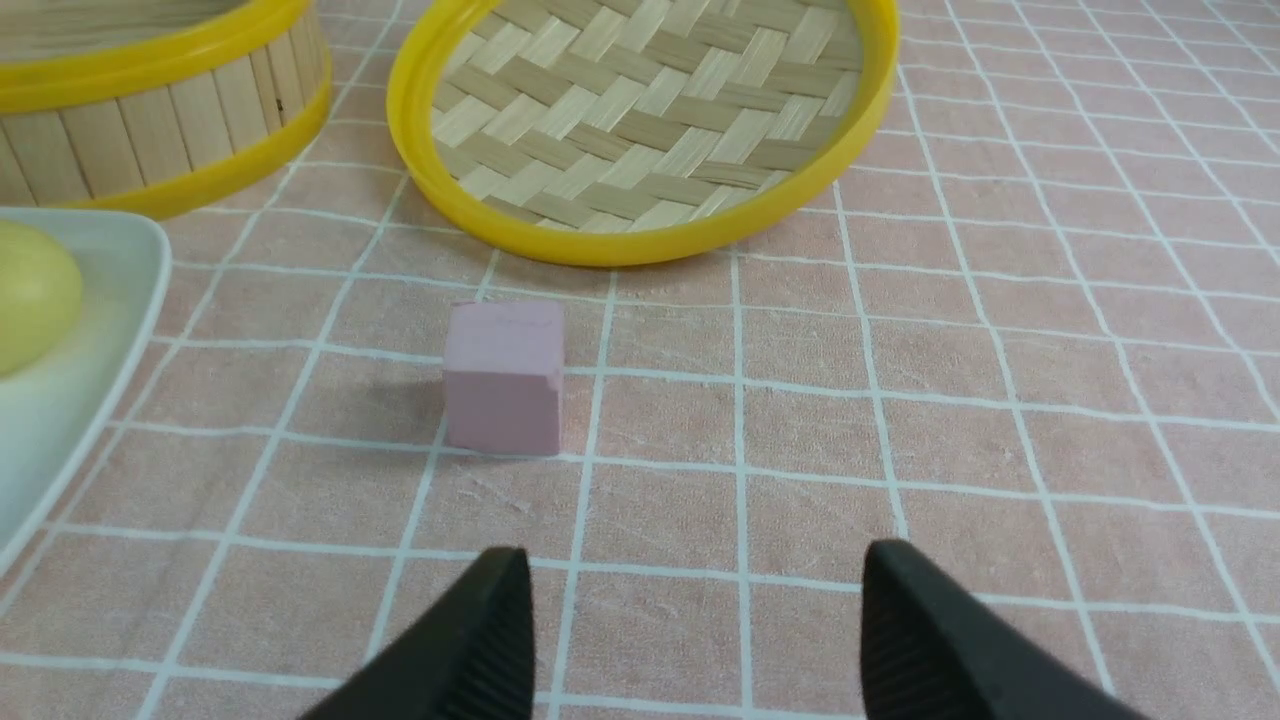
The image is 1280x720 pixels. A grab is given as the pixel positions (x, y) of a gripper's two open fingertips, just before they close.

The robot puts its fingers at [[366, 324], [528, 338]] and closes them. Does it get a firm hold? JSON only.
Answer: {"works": false, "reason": "slips"}

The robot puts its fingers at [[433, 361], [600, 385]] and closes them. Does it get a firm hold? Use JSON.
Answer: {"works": true}

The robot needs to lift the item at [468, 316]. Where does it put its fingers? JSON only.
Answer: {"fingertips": [[421, 394], [596, 397]]}

